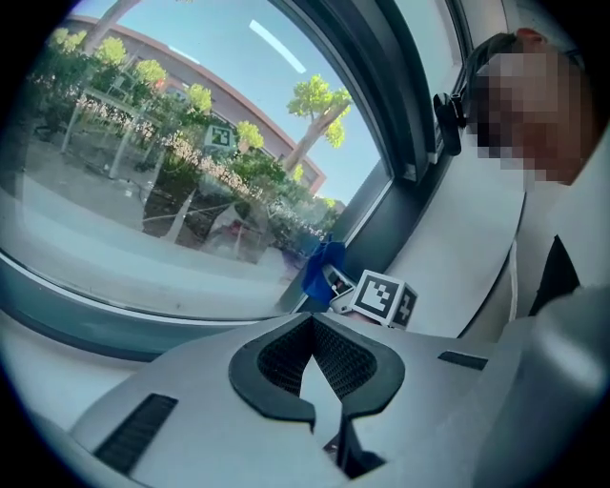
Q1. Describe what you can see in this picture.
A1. A gripper with black textured jaws is in front of a window, near a blue object and a cube with black-and-white markers, with a person at the right and trees and a building outside.

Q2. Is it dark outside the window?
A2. No, it's daylight.

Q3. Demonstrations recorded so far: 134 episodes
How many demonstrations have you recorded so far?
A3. 134 episodes

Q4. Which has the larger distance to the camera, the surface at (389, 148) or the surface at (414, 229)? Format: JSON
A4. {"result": "surface at (414, 229)"}

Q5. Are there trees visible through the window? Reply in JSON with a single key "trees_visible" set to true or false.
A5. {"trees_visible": true}

